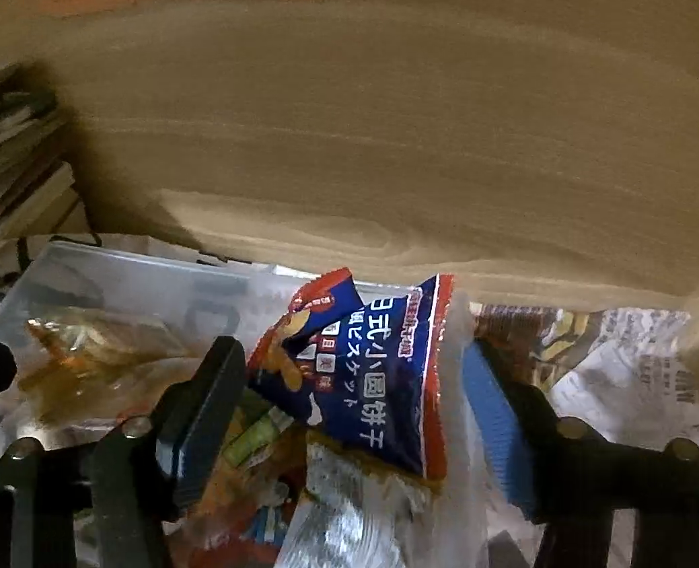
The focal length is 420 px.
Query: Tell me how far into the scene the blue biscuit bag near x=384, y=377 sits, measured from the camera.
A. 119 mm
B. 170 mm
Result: B. 170 mm
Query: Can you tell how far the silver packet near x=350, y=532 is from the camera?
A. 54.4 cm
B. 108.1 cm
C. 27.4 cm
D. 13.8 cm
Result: D. 13.8 cm
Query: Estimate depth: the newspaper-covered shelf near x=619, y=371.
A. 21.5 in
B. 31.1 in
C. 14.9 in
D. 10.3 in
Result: D. 10.3 in
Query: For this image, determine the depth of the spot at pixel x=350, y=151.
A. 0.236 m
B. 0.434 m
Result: A. 0.236 m
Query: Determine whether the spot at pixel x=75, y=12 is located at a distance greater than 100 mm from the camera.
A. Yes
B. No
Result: A. Yes
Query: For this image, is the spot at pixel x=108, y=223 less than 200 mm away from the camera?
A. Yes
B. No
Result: B. No
